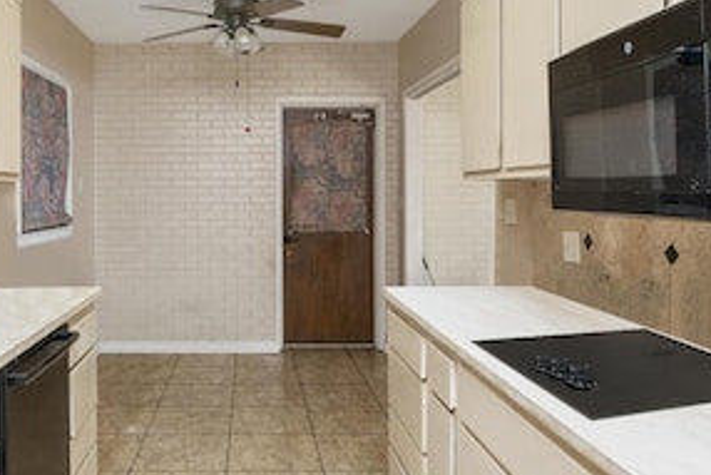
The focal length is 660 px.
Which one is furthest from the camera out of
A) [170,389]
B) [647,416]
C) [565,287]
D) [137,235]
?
[137,235]

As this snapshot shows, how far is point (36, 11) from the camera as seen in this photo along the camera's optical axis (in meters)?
3.66

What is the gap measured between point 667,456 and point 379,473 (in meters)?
2.25

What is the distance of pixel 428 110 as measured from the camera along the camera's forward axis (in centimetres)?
562

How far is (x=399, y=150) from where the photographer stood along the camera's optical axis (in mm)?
5483

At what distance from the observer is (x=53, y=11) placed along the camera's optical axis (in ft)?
13.1

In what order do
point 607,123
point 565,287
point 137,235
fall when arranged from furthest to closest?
point 137,235 → point 565,287 → point 607,123

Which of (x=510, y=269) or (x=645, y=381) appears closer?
(x=645, y=381)

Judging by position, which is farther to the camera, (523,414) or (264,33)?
(264,33)

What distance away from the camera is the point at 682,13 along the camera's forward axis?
1.34 metres

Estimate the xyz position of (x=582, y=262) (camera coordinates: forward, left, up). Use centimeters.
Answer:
(264, -81, -7)

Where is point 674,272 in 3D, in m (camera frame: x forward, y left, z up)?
(2.14, -0.90, -0.08)

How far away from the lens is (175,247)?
5379mm

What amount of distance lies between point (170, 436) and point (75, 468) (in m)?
1.17

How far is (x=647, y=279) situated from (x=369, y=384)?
8.97 feet

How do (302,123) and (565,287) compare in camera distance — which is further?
(302,123)

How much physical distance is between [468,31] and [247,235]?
3127 mm

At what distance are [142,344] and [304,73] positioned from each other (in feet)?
8.60

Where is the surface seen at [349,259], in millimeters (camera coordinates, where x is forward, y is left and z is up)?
(5745, 99, -166)

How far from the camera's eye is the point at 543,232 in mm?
2911

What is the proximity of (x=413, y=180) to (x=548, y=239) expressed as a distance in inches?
102

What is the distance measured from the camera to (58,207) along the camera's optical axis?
4.26 m

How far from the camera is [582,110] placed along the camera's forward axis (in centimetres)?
177
